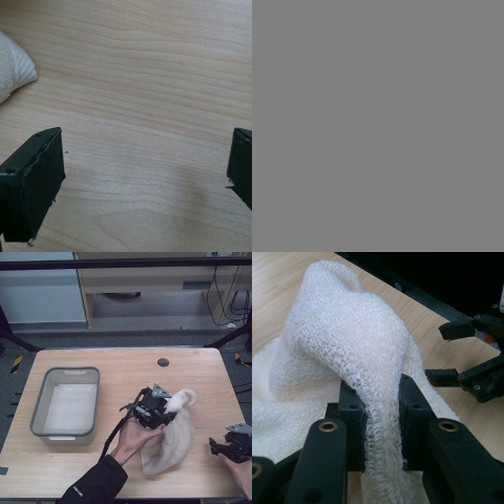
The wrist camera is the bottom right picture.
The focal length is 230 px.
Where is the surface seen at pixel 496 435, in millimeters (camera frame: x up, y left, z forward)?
(-68, -139, 286)

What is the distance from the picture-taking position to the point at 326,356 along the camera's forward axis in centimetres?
9.1

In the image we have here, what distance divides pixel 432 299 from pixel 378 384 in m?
1.308

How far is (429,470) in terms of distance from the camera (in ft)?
0.249

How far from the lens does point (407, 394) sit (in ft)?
0.302

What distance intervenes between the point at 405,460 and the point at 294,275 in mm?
358

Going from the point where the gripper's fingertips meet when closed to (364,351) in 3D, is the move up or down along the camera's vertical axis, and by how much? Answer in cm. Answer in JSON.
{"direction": "up", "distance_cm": 1.8}

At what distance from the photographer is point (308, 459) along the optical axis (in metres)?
0.056

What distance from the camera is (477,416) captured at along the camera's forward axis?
0.294 metres

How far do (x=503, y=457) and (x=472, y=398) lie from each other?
7.4 centimetres

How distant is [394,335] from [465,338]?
29.4 cm

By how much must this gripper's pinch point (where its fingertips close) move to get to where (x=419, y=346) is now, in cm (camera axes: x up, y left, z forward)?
(5.3, -6.2, 22.0)

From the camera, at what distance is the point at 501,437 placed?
0.287 m

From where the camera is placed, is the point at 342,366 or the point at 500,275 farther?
the point at 500,275

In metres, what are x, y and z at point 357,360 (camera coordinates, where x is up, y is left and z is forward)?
(0.007, 0.008, 0.089)

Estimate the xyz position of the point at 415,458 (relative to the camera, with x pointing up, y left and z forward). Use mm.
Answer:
(-30, -13, 86)

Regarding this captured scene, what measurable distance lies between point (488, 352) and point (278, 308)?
1.028ft

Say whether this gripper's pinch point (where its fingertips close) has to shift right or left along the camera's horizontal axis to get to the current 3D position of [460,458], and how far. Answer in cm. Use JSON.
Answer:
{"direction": "right", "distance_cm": 2.4}

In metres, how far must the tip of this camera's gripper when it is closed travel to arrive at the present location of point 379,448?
0.035

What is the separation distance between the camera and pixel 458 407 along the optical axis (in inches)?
11.54

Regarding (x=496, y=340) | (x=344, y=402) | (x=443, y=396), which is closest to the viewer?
(x=344, y=402)

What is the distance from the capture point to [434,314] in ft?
1.235

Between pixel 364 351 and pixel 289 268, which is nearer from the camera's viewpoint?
pixel 364 351

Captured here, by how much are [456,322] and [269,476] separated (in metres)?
0.294

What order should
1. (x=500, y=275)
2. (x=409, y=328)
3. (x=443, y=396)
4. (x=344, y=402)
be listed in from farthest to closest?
(x=500, y=275) → (x=409, y=328) → (x=443, y=396) → (x=344, y=402)

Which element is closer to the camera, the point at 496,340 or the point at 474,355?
the point at 496,340

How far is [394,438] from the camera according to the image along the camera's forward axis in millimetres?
86
